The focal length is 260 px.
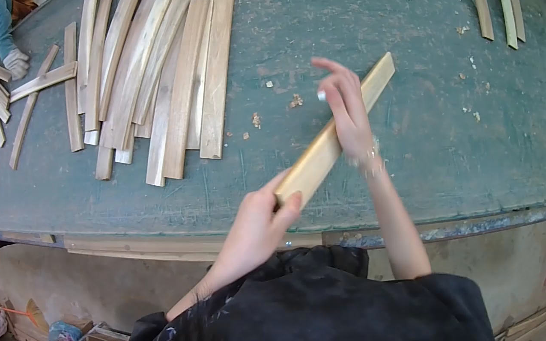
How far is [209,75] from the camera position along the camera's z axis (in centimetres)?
51.7

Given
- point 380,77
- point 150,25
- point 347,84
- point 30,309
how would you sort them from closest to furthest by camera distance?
point 347,84
point 380,77
point 150,25
point 30,309

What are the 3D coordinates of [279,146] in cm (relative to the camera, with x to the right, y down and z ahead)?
(1.3, -4.9, 52.9)

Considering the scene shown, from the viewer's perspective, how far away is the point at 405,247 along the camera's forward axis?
12.68 inches

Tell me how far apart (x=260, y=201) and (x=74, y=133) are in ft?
1.98

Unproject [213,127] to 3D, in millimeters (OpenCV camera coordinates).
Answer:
(-119, -90, 523)

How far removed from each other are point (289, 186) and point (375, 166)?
4.83 inches

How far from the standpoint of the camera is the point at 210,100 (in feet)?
1.70

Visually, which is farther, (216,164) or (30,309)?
(30,309)

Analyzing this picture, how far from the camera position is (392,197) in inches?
12.75

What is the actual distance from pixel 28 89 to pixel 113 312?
1.62 m

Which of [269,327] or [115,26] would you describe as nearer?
[269,327]

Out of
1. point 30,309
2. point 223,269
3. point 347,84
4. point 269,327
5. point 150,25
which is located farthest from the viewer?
point 30,309

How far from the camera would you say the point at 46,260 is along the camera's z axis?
4.541 ft

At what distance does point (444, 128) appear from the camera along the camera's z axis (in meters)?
0.49

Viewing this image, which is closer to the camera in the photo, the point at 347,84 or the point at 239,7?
the point at 347,84

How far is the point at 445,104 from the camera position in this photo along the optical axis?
1.605ft

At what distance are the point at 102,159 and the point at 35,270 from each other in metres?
2.03

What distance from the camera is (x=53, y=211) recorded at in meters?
0.57

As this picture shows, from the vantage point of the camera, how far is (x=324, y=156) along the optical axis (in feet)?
1.04

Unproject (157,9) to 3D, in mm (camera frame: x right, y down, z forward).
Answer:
(-259, -393, 496)

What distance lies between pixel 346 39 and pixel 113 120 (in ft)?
1.81

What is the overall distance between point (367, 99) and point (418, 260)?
0.26 m
